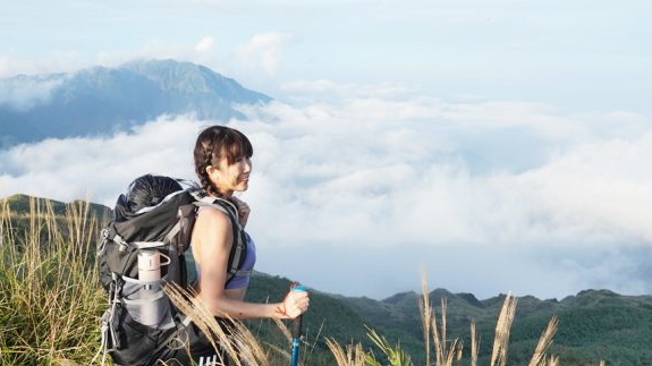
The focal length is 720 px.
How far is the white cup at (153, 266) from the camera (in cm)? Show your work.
Opposite edges: (152, 249), (152, 282)
Physical size ≈ 18.5 cm
Size in pixels = 282 - 249 = 33 px
Depth = focal length × physical size / size in pixels = 720 × 18.5 / 33 = 403.6 cm
